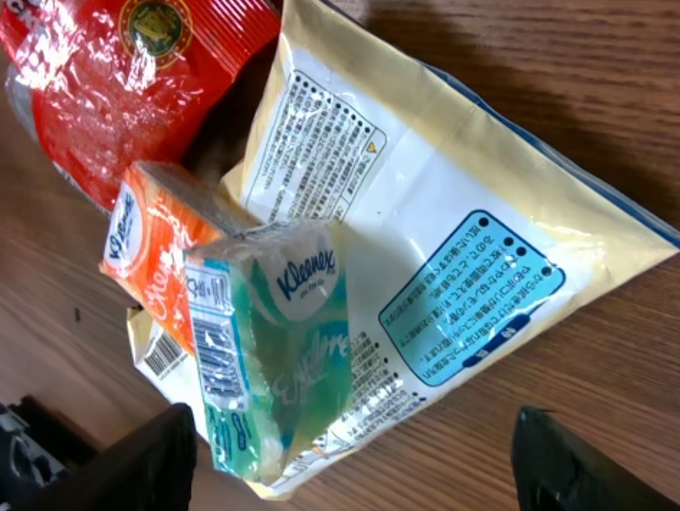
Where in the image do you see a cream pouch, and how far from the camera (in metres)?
(452, 233), 0.135 metres

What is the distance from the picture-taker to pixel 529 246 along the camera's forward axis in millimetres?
129

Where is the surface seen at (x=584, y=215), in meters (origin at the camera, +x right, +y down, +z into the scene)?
(0.067, -0.011, 0.124)

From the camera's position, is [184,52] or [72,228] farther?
[72,228]

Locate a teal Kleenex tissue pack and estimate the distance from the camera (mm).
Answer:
(275,356), 132 mm

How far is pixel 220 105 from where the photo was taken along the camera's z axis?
0.204 metres

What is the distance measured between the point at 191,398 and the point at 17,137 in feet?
0.760

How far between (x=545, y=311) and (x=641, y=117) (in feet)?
0.193

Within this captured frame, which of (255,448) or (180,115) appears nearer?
(255,448)

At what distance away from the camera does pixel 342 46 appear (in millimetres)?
129

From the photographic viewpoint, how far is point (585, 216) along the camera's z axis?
124mm

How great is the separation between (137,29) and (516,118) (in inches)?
5.37

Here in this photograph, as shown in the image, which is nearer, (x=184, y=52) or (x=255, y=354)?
(x=255, y=354)

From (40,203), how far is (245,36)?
25.0 cm

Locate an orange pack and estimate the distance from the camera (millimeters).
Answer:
(157,255), 183 millimeters

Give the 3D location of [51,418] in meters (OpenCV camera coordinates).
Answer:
(-0.304, 0.171, 0.497)

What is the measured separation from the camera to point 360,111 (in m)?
0.132

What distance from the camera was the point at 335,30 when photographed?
130 millimetres

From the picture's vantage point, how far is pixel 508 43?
0.133 m

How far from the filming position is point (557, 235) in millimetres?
126

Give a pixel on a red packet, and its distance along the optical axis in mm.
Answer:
[128,62], 173 mm
